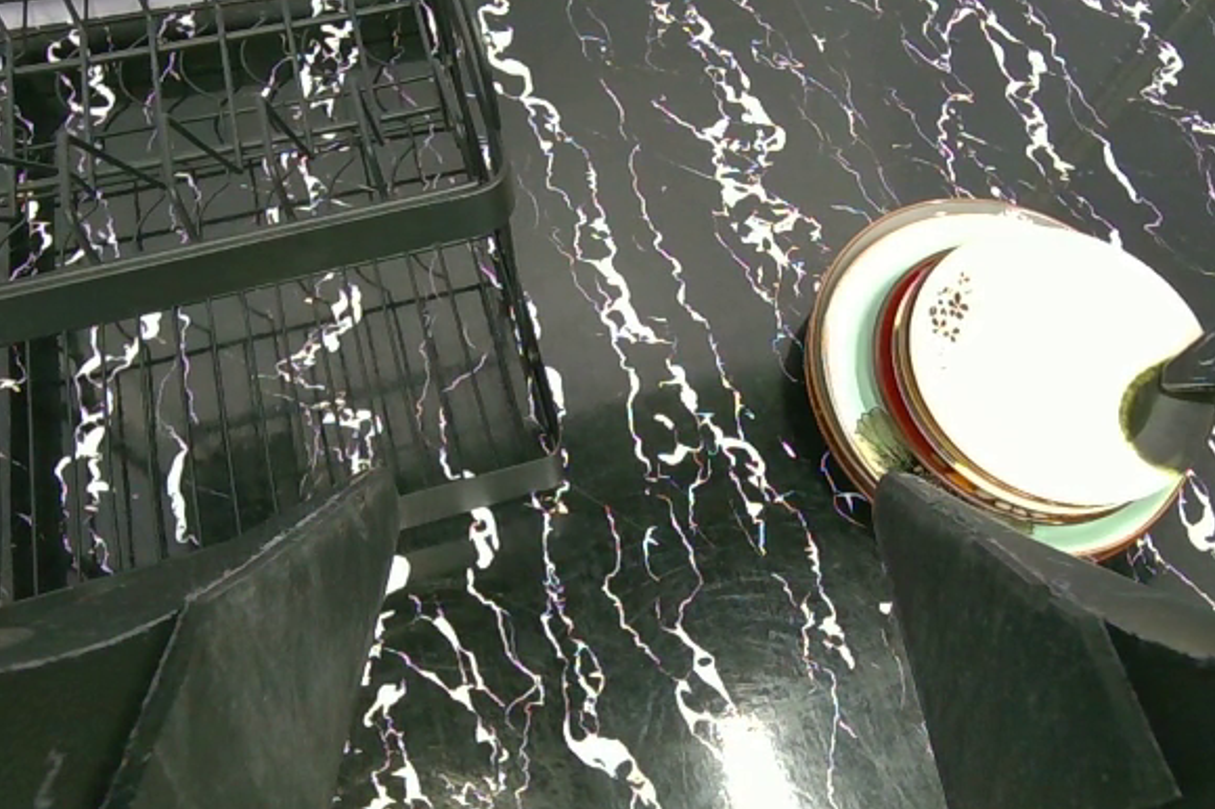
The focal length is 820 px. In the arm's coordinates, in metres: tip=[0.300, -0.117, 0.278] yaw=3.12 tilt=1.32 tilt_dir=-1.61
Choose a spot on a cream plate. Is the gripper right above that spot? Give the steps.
Cream plate: at (1037, 325)
Spot straight below the gripper: (601, 679)
Offset right in the image ≈ 0.217 m
Offset up in the image ≈ 0.170 m
Image right, in the arm's axes = (cos(yaw), sin(yaw)) = (cos(3.12), sin(3.12)) = (-1.000, 0.022)
Image up, in the arm's axes = (-sin(yaw), cos(yaw)) = (-0.022, -1.000)
Move = offset right × image right + offset up × image up = 0.217 × (-1.000, 0.022) + 0.170 × (-0.022, -1.000) = (-0.221, -0.165) m
Goal = tip + move = (0.300, -0.117) + (-0.221, -0.165) = (0.079, -0.282) m
Length of the move = √((-0.221)² + (-0.165)²) = 0.276 m
Lined up (within 0.02 m)? 0.276 ≥ 0.02, so no
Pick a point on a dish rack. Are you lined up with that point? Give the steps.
Dish rack: at (329, 294)
Spot straight below the gripper: (601, 679)
Offset right in the image ≈ -0.162 m
Offset up in the image ≈ 0.204 m
Image right, in the arm's axes = (cos(yaw), sin(yaw)) = (cos(3.12), sin(3.12)) = (-1.000, 0.022)
Image up, in the arm's axes = (-sin(yaw), cos(yaw)) = (-0.022, -1.000)
Move = offset right × image right + offset up × image up = -0.162 × (-1.000, 0.022) + 0.204 × (-0.022, -1.000) = (0.158, -0.208) m
Goal = tip + move = (0.300, -0.117) + (0.158, -0.208) = (0.458, -0.325) m
Length of the move = √(0.158² + (-0.208)²) = 0.261 m
Lined up (within 0.02 m)? 0.261 ≥ 0.02, so no
